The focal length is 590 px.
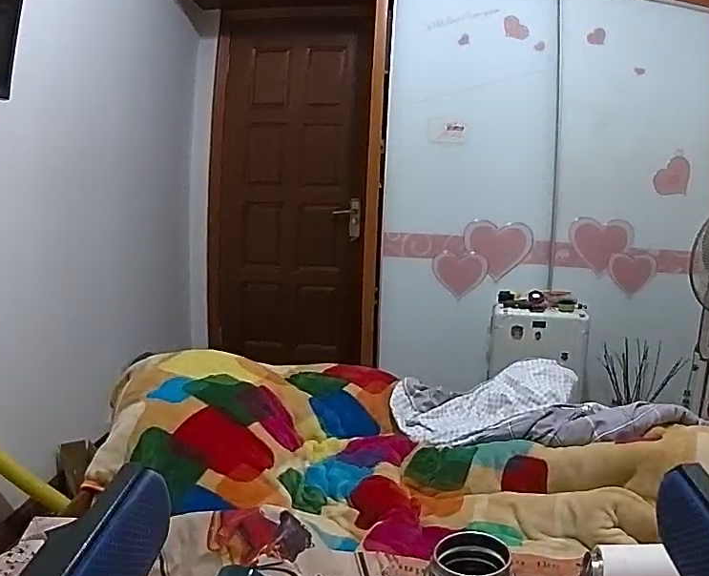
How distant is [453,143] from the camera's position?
7.702 ft

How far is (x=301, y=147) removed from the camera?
3.020m

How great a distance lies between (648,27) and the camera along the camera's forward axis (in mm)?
2154

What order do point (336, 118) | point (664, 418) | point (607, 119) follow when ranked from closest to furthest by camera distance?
point (664, 418), point (607, 119), point (336, 118)

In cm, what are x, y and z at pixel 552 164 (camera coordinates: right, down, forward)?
(81.2, -51.9, 230.5)

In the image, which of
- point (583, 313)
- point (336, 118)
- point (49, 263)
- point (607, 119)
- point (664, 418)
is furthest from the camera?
point (336, 118)

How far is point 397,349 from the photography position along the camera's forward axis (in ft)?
8.129

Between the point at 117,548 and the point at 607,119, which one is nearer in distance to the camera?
the point at 117,548

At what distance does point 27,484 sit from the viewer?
1.394 m

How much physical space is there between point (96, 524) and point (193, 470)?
0.873 meters

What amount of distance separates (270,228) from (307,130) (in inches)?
21.82

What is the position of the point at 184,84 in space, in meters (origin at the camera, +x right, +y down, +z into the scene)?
(-0.905, -1.063, 2.867)

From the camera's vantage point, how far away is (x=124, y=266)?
7.757 feet

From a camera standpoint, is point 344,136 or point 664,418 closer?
point 664,418

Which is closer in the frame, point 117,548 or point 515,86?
point 117,548

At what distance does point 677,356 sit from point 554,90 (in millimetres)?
1277

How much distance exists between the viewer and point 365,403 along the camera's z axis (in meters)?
1.311

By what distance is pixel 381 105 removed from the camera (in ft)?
7.644

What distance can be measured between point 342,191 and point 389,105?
29.39 inches

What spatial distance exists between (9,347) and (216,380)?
849 millimetres

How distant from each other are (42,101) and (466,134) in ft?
5.342

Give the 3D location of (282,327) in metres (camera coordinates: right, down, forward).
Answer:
(-0.389, 0.212, 3.166)

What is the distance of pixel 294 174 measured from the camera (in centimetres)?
304.3
